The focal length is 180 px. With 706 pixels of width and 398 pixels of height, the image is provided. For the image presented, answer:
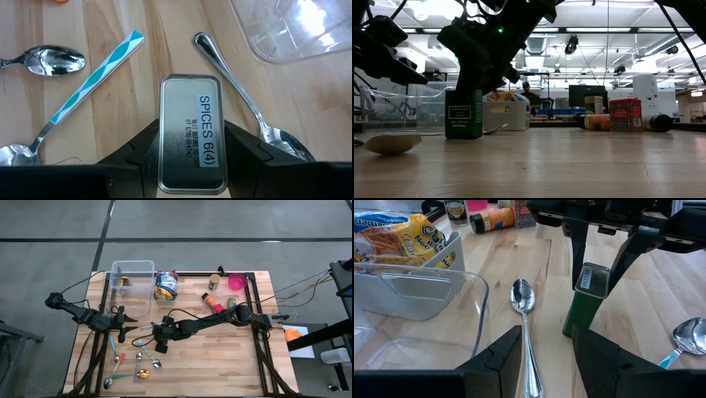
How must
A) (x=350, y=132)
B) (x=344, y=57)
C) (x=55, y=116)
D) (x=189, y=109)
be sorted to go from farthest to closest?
(x=344, y=57)
(x=350, y=132)
(x=55, y=116)
(x=189, y=109)

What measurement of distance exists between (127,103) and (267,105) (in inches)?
5.49

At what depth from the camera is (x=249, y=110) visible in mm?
178

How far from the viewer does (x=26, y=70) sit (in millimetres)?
179

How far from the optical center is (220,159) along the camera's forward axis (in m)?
0.084

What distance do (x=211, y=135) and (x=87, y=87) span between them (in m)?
0.129

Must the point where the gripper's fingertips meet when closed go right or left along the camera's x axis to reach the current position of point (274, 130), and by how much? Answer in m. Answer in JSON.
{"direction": "right", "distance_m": 0.083}

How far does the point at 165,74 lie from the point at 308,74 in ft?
0.512

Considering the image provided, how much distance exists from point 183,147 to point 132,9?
0.609 ft

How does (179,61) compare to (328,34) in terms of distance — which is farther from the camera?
(328,34)

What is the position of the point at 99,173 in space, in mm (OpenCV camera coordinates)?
(-14, 15, 34)

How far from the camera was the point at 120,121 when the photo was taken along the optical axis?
168 mm

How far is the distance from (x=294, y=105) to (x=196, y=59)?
111 mm

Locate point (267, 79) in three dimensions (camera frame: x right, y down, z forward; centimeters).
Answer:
(9.8, -1.9, 19.0)

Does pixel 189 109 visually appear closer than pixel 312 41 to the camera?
Yes

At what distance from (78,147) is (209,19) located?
0.634 ft

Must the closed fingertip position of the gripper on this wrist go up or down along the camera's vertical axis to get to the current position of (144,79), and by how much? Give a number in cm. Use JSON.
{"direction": "up", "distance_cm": 3.7}

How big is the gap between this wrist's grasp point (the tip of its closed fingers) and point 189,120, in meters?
0.022

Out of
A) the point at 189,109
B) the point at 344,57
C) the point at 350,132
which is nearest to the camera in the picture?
the point at 189,109

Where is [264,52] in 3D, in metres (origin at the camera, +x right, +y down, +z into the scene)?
(0.101, -0.050, 0.200)

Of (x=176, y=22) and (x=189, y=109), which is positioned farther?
(x=176, y=22)

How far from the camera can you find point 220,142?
88 millimetres

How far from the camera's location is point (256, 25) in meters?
0.211

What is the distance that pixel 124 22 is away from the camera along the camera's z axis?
203mm

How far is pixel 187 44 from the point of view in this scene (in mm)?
198

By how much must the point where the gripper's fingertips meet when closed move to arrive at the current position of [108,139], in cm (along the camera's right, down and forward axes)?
(-7.2, 2.0, 5.4)

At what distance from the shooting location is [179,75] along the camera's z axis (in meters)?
0.096
